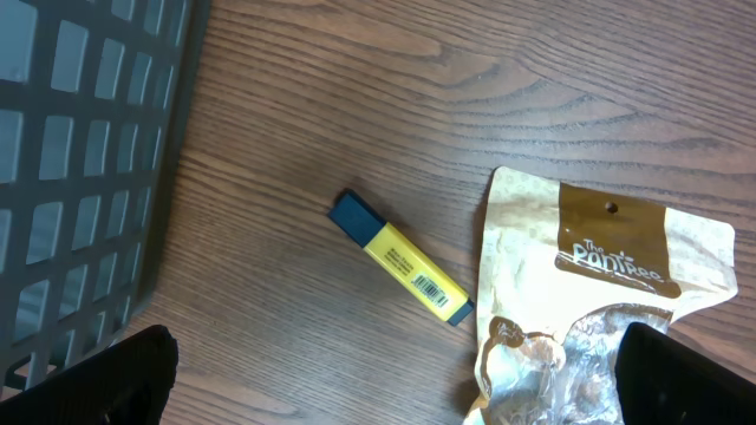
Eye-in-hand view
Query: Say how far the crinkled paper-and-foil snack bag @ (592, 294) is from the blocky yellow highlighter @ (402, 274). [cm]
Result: 11.6 cm
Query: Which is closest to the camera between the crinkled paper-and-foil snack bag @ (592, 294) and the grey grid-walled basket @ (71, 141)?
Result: the grey grid-walled basket
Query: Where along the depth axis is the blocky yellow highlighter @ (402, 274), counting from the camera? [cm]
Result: 25.5 cm
